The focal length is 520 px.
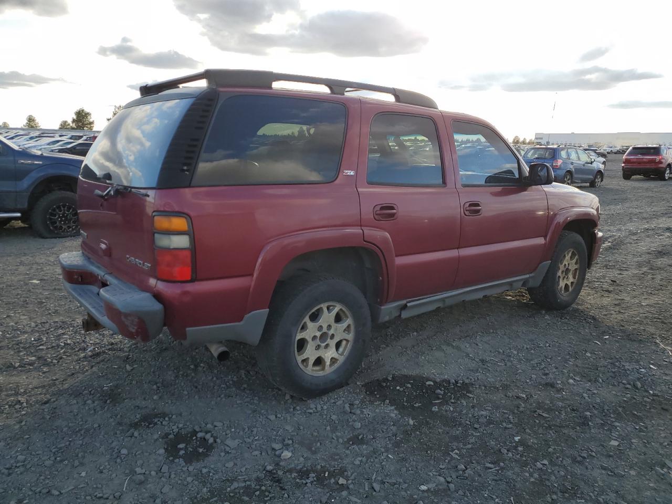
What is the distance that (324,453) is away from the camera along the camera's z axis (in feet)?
9.43

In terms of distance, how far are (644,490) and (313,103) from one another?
2.80 meters

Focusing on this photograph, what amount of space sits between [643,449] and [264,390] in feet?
7.54

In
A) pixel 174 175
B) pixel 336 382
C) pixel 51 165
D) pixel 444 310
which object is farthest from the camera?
pixel 51 165

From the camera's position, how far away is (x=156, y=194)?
273 centimetres

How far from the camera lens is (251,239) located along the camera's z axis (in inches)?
113

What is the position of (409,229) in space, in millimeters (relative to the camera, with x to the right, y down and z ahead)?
(511, -156, 3641)

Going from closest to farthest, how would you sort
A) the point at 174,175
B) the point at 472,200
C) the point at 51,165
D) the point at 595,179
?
the point at 174,175 → the point at 472,200 → the point at 51,165 → the point at 595,179

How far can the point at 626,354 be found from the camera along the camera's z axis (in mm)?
4215

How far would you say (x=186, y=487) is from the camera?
2.56 metres

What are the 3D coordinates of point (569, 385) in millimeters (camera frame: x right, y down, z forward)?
(1651, 943, 3684)

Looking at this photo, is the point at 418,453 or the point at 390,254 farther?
the point at 390,254

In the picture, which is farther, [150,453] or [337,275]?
[337,275]

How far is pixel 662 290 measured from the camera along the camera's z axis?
597 cm

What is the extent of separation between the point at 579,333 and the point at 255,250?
3258mm

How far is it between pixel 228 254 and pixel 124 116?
4.84ft

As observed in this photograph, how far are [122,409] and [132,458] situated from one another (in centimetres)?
53

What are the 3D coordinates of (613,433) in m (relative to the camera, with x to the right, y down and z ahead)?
(1.64, 1.08, 3.09)

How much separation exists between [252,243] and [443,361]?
1.93 m

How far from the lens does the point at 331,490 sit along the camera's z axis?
2568mm

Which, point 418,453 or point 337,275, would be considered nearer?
point 418,453

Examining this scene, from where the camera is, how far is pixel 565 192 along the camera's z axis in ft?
16.3

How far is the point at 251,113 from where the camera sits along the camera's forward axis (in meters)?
3.01
